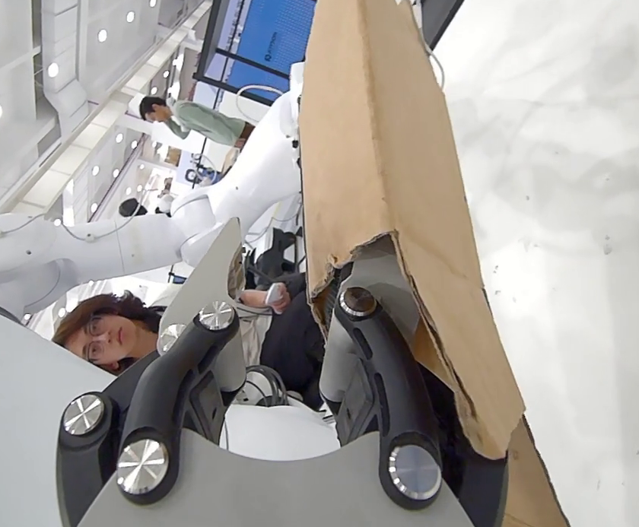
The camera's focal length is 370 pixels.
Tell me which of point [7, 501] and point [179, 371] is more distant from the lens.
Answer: Point [7, 501]
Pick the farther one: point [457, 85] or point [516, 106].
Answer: Point [457, 85]
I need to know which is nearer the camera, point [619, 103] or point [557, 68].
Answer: Point [619, 103]
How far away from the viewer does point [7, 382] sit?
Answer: 13.1 inches
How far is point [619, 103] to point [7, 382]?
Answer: 22.1 inches
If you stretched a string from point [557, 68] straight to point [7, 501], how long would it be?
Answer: 23.5 inches
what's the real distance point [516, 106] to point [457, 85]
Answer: 4.9 inches
